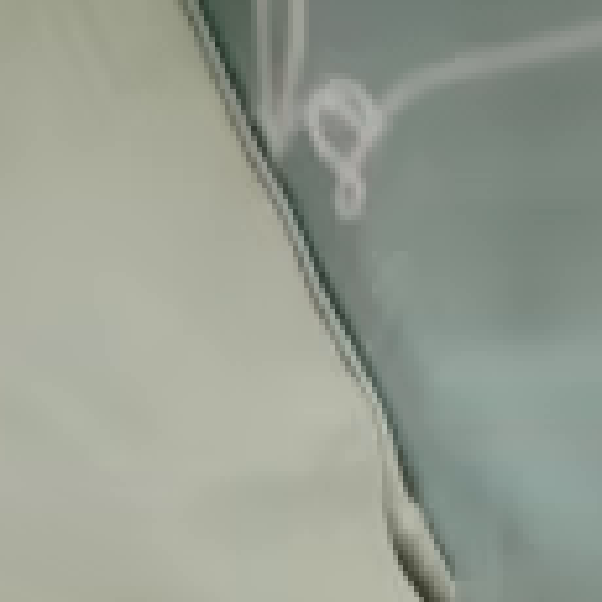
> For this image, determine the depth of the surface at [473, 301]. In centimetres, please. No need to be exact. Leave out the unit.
20
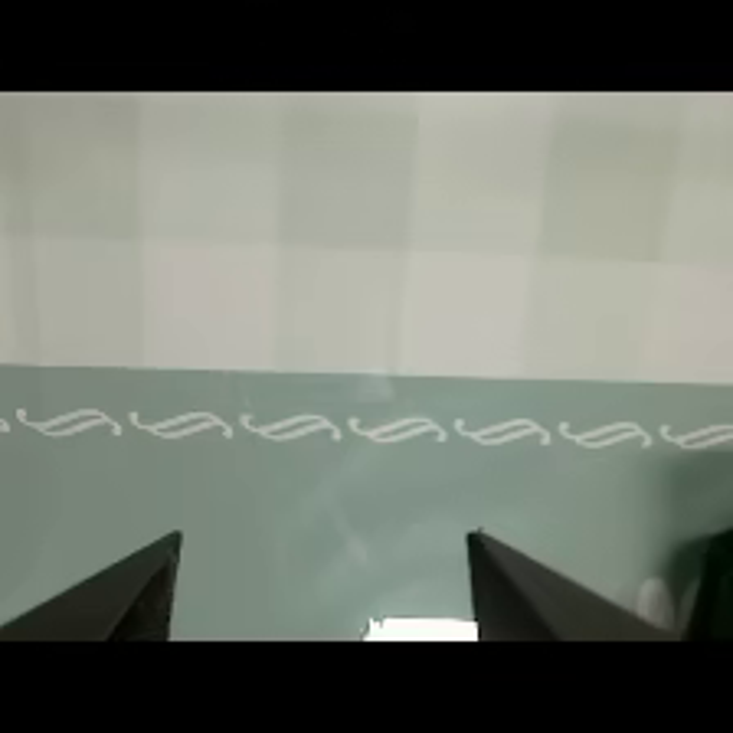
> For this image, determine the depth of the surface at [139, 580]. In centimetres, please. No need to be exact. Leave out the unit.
16
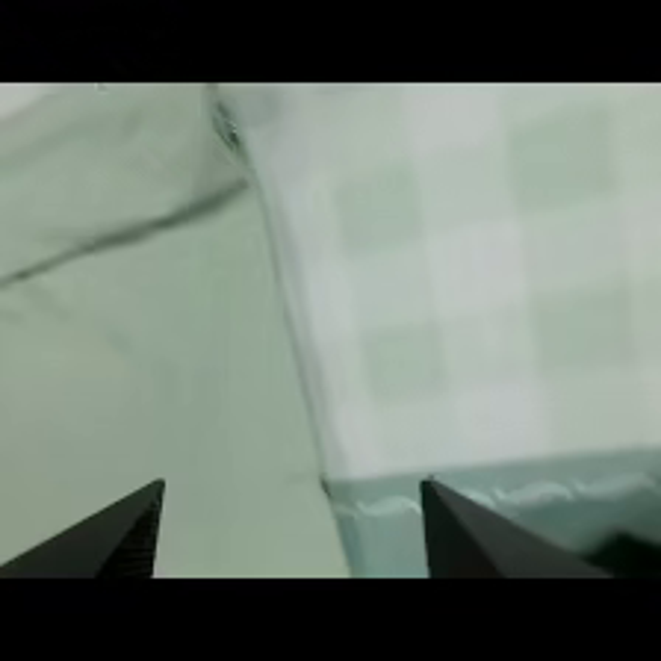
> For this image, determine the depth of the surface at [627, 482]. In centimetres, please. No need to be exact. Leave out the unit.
31
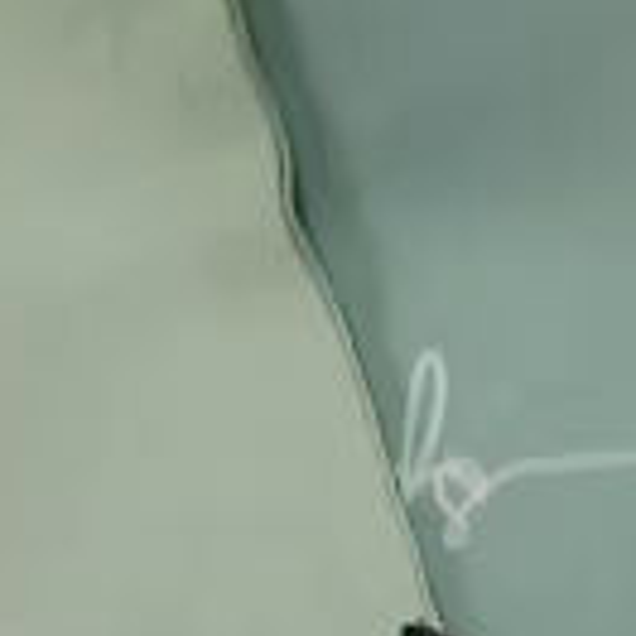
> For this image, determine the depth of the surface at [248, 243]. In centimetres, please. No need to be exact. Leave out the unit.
25
